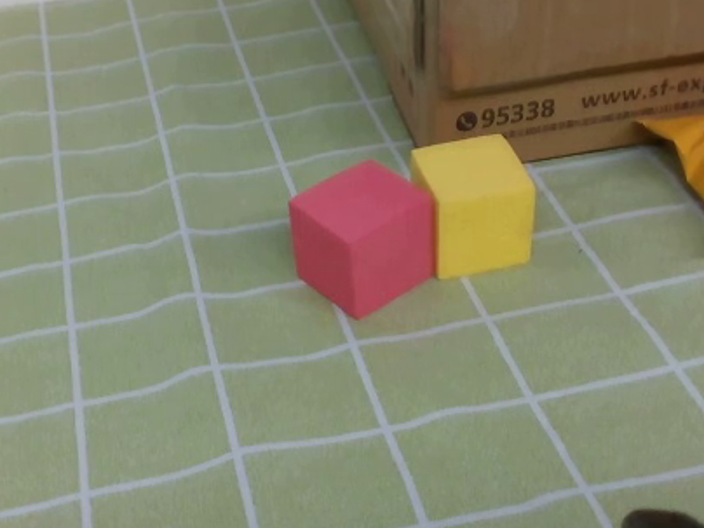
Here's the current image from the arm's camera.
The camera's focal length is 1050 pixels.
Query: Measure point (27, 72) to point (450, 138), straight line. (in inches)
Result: ~9.2 inches
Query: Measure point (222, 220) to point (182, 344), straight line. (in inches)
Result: ~2.9 inches
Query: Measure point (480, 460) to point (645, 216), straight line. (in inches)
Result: ~5.5 inches
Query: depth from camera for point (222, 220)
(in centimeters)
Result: ~42.4 centimeters
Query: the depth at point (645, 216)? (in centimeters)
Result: ~41.2 centimeters
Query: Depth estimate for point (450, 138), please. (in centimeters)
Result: ~43.0 centimeters
